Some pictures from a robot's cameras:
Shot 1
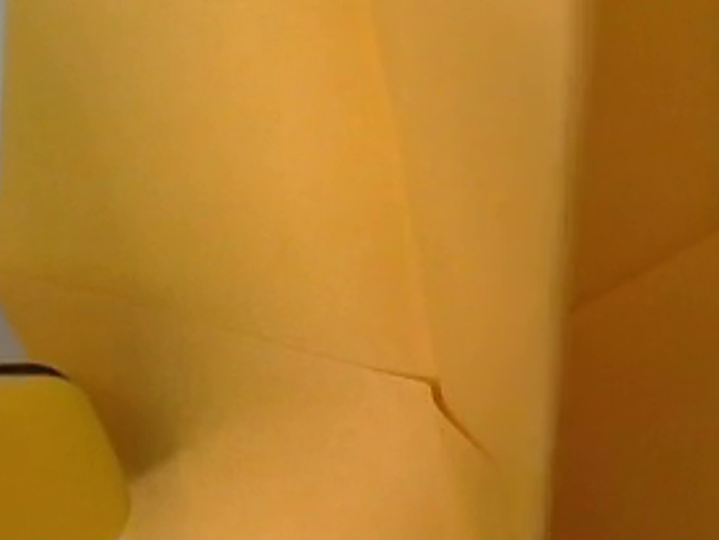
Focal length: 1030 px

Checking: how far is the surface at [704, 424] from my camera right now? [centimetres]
7.9

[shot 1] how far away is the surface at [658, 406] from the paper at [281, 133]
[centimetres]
4.2

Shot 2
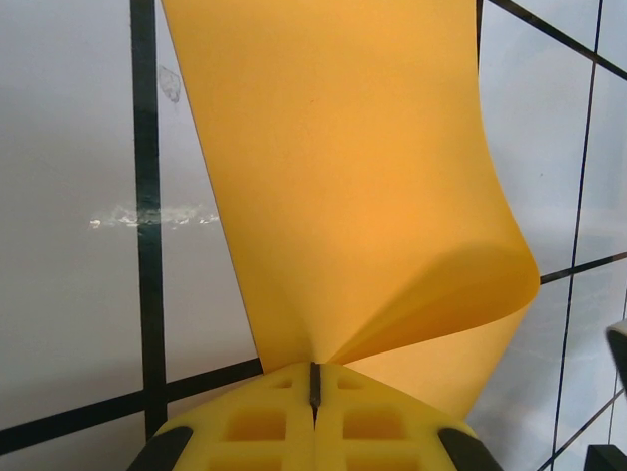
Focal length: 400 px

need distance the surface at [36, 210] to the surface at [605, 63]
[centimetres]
24.0

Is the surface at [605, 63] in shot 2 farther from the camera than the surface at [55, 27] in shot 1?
Yes.

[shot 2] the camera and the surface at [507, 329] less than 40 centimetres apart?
Yes.

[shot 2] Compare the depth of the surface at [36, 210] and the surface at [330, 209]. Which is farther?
surface at [330, 209]

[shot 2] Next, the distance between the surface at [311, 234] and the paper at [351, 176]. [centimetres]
1.8

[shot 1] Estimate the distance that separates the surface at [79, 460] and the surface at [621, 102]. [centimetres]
5.7

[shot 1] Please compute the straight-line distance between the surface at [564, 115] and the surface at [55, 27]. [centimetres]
5.5

